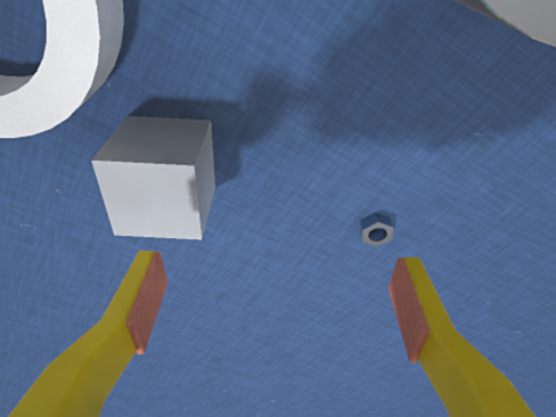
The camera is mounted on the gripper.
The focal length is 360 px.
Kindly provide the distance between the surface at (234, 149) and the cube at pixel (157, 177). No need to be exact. 5 cm
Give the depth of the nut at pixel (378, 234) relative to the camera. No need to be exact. 21 cm
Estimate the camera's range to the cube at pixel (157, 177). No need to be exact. 14 cm
